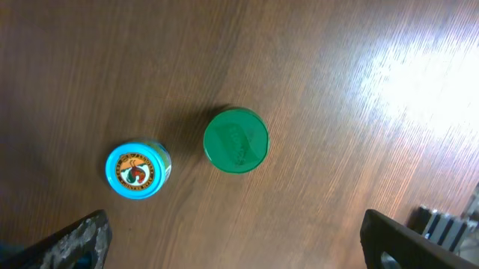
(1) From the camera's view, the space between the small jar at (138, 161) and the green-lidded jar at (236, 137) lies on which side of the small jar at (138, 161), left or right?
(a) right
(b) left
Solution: (a)
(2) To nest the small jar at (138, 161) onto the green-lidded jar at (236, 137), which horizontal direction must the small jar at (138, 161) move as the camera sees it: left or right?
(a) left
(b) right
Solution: (b)
